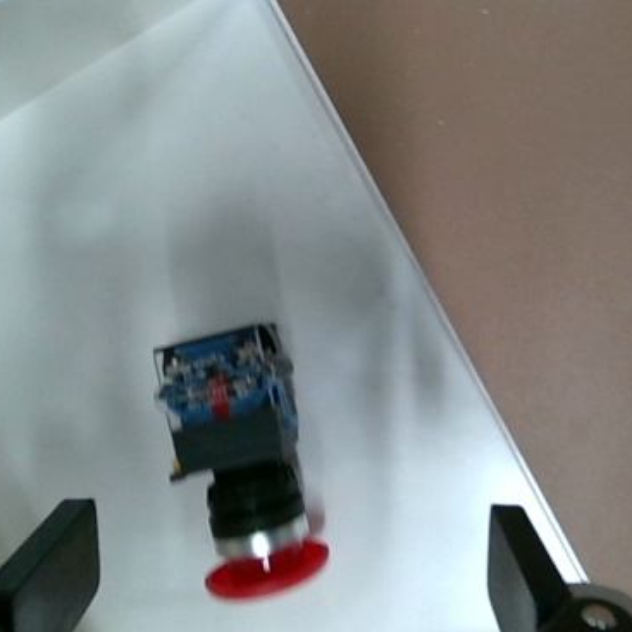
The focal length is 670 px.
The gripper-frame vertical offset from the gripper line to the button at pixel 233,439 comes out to nine millimetres up.
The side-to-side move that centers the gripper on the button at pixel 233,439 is twenty-one millimetres to the left.
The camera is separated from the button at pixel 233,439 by one hundred ninety-three millimetres.
